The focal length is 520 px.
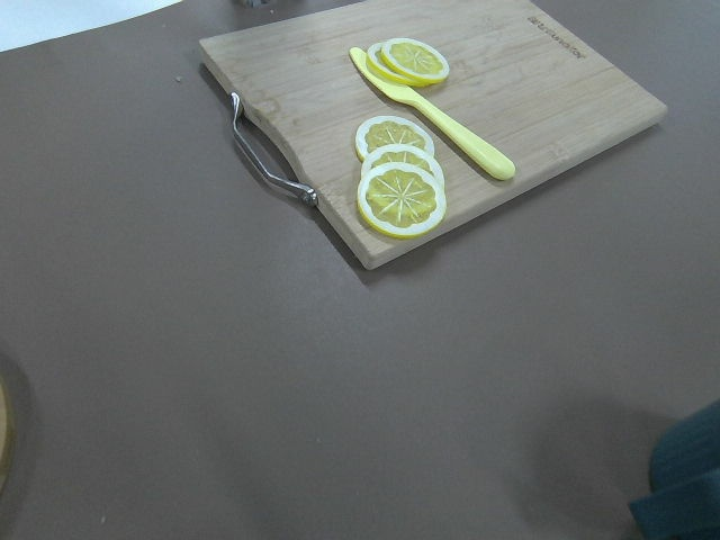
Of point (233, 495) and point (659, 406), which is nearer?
point (233, 495)

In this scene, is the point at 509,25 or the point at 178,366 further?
the point at 509,25

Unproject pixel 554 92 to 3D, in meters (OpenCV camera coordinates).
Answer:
(0.164, -0.153, 0.443)

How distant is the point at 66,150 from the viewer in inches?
13.92

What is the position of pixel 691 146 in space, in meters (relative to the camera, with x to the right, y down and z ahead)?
(0.290, -0.111, 0.458)

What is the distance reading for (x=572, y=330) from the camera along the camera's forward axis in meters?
0.332

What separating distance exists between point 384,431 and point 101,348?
6.21 inches

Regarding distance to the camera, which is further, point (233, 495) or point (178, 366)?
point (178, 366)

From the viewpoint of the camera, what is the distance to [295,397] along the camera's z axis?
28.2 cm

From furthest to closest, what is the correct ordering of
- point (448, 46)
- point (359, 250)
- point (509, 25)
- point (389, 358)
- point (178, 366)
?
point (509, 25)
point (448, 46)
point (359, 250)
point (389, 358)
point (178, 366)

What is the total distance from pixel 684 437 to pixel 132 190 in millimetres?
354

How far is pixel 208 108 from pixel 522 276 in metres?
0.261

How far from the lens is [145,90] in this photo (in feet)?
1.302

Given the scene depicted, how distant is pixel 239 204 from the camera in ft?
1.146

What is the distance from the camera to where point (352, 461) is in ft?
0.877

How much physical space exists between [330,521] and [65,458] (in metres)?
0.129

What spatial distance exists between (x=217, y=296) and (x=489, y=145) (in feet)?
0.720

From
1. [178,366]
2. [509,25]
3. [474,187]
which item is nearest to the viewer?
[178,366]

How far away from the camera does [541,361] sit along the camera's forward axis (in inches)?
12.44

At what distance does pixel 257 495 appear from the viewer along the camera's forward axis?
0.826 feet

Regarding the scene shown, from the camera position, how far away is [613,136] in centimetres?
42.6

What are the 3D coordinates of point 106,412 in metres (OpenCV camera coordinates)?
(-0.128, 0.070, 0.263)

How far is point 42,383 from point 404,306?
20.1 cm
